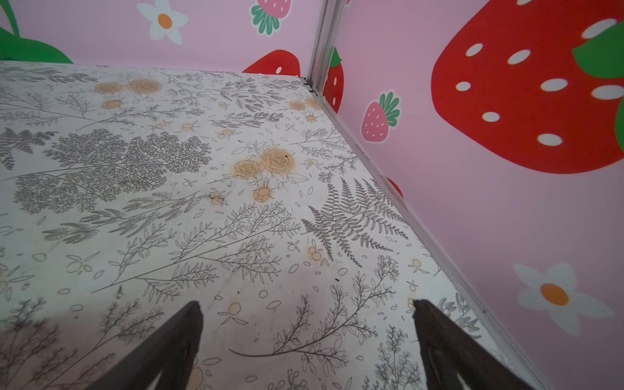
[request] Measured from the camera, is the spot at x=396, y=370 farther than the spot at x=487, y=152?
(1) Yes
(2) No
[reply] 2
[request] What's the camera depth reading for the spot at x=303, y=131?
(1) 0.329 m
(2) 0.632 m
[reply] 1
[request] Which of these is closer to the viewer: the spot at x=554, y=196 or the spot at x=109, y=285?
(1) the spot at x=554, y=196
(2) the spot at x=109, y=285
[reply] 2
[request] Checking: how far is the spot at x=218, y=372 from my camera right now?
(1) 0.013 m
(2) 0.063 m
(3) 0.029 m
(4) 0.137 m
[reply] 4
